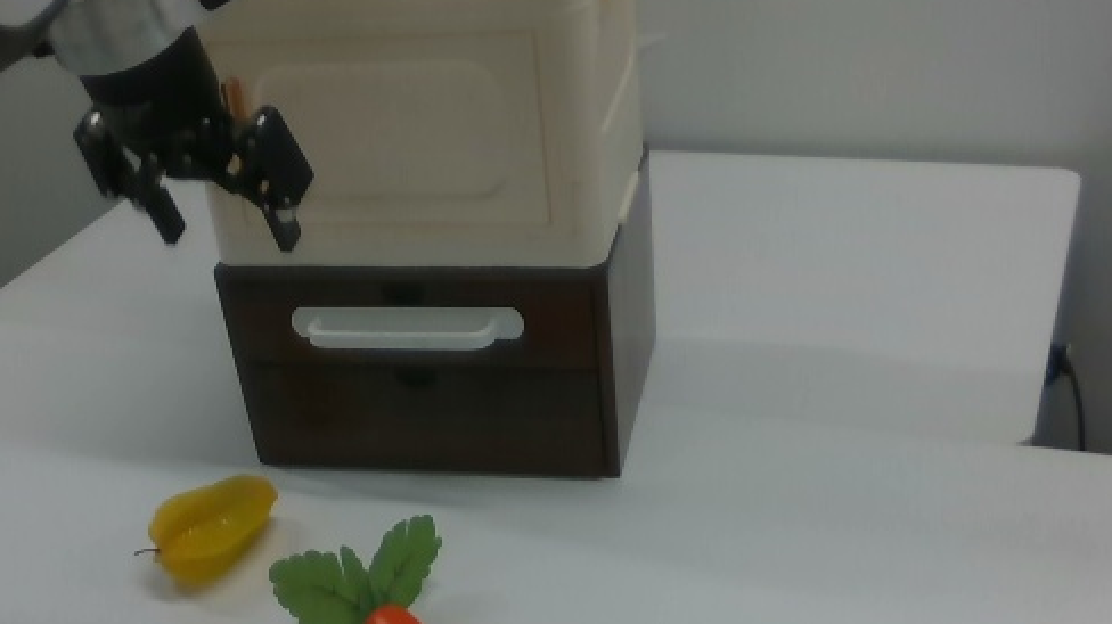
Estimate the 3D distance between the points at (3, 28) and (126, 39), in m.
0.106
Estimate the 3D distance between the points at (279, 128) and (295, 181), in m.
0.036
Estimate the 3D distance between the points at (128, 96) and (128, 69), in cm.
1.9
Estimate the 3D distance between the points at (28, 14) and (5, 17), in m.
0.013
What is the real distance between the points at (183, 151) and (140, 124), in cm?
4.0
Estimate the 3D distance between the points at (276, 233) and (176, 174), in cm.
7.4
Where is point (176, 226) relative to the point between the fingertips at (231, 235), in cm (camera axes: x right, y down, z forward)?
-4.0, -0.8, 1.4
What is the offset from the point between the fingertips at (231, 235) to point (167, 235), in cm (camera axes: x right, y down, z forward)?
-4.5, -0.1, 0.5
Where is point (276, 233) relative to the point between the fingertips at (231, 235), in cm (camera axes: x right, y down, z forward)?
3.5, 0.4, -3.7
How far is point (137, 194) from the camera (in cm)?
92.6
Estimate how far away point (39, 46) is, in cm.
80.5
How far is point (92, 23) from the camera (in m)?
0.769
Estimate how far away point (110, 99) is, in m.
0.820
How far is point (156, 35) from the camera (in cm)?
78.8
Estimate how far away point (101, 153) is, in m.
0.904
